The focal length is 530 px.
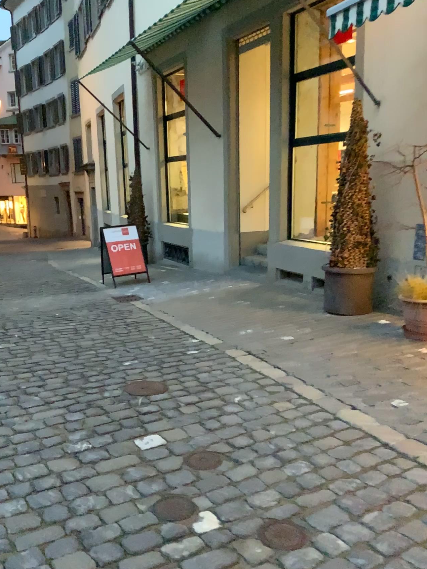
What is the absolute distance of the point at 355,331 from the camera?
195 inches

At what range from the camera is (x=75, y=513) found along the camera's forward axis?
2.26 metres

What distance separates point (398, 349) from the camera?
4.38 metres

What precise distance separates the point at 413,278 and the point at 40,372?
3.21 metres

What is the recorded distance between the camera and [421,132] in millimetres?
4271

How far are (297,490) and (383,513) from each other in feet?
1.26

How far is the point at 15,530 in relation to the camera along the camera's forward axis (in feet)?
7.04

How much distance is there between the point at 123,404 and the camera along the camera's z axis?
345 centimetres

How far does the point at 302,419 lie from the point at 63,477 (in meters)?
1.42

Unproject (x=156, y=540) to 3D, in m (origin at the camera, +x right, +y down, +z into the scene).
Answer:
(-0.22, 1.01, 2.08)

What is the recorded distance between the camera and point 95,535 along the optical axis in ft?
6.93

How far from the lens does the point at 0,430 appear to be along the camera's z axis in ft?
10.00

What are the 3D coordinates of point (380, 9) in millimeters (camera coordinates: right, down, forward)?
(1138, -1871, 3665)

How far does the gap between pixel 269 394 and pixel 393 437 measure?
0.93m

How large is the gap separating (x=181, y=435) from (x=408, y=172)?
2.95m

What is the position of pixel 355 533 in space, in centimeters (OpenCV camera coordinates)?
(57, 100, 213)

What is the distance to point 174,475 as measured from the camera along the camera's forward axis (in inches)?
102
